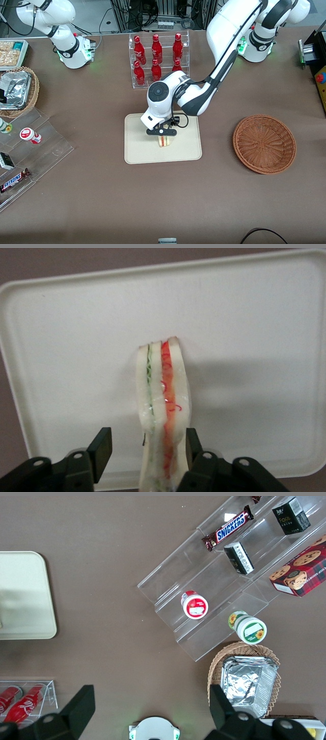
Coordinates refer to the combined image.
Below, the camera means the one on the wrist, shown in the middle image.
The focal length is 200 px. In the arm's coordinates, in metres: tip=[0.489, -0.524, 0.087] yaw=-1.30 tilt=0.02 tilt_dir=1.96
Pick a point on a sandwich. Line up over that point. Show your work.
Sandwich: at (161, 411)
Spot straight below the gripper: (151, 428)
Offset right in the picture: about 0.010 m
Offset up in the picture: about 0.014 m
Picture right, in the arm's axes = (cos(yaw), sin(yaw)) = (cos(-1.30), sin(-1.30)) = (0.267, -0.964)
Picture up, in the arm's axes = (-sin(yaw), cos(yaw)) = (0.964, 0.267)
Move = offset right * picture right + offset up * picture up = 0.010 * (0.267, -0.964) + 0.014 * (0.964, 0.267) = (0.016, -0.006) m
Target = tip + move = (0.489, -0.524) + (0.016, -0.006) = (0.505, -0.530) m
Length of the move = sqrt(0.016^2 + (-0.006)^2) = 0.017 m
Lined up to begin with (within 0.02 m)? 0.017 < 0.02, so yes
